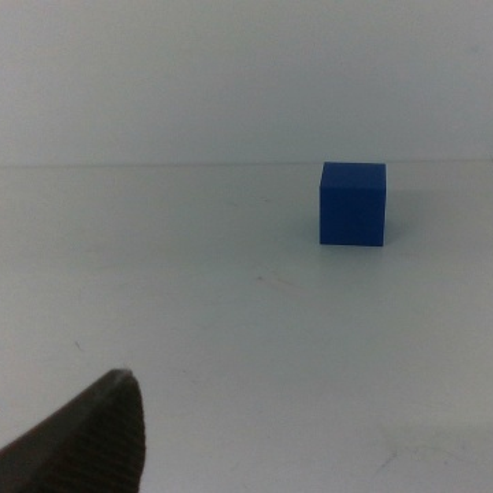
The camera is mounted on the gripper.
how far ahead along the gripper direction is the blue cube
Answer:
352 mm
Relative to the hand, does the blue cube fall on the left or right?
Answer:
right
